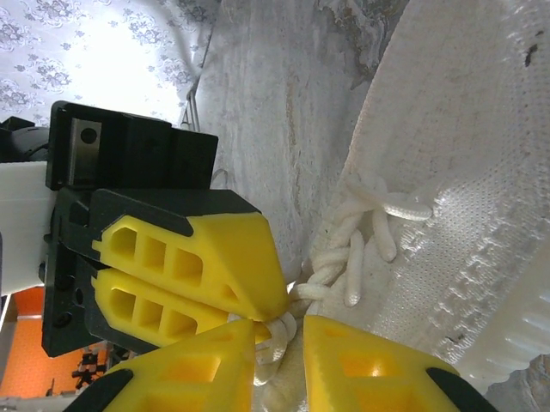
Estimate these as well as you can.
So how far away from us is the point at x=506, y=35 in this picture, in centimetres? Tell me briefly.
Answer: Measured from the camera, the point at x=506, y=35 is 9.1 centimetres away.
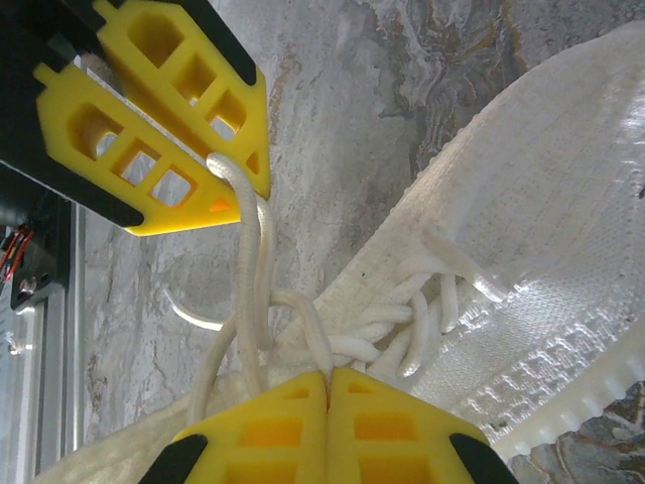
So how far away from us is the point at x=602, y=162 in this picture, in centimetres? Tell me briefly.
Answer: Measured from the camera, the point at x=602, y=162 is 11.7 centimetres away.
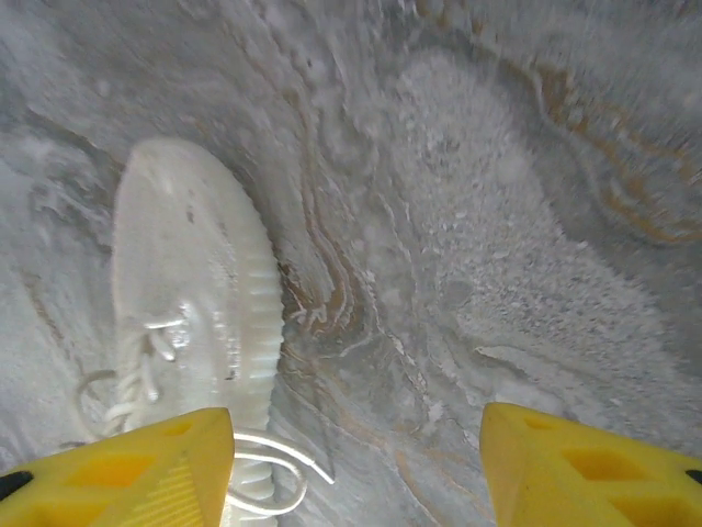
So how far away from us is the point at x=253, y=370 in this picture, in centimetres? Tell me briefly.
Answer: Measured from the camera, the point at x=253, y=370 is 20.0 centimetres away.
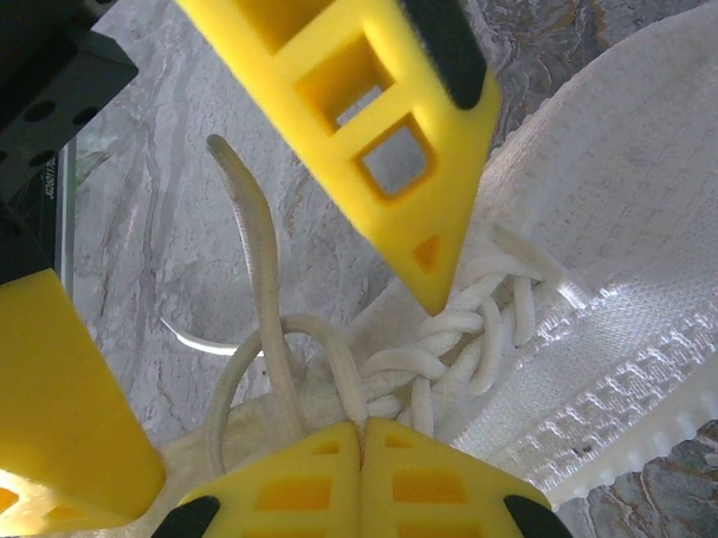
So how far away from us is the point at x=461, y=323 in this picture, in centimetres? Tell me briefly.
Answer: Measured from the camera, the point at x=461, y=323 is 11.5 centimetres away.
